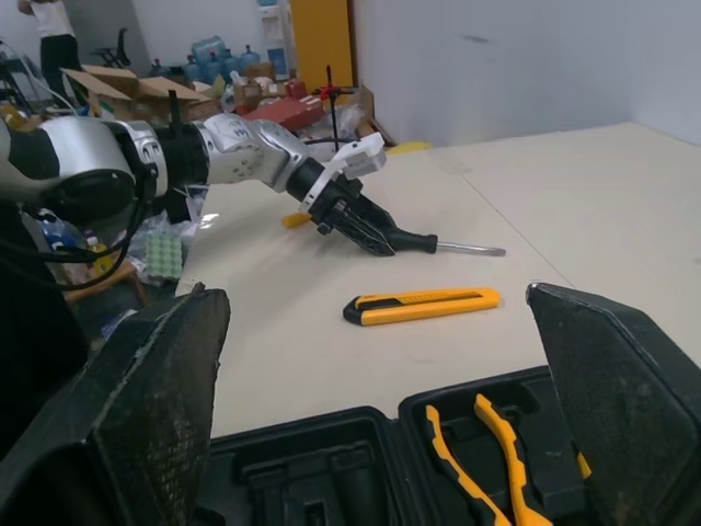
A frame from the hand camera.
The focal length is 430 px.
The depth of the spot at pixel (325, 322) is 38.6 cm.
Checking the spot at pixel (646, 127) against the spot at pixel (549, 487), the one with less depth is the spot at pixel (549, 487).
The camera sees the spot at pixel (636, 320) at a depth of 6.9 cm.
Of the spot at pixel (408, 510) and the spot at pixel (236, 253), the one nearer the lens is the spot at pixel (408, 510).
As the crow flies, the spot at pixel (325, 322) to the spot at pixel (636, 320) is 32.7 cm.
